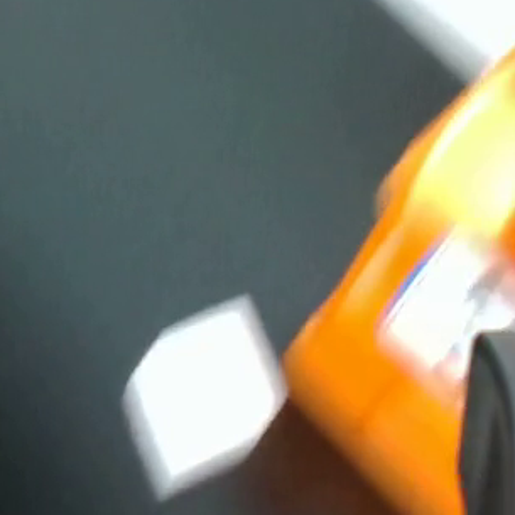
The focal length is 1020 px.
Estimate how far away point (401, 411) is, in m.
0.33
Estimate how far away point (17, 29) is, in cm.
43.7
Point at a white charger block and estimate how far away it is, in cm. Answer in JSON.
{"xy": [206, 389], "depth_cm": 35.4}
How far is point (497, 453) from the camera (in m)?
0.10
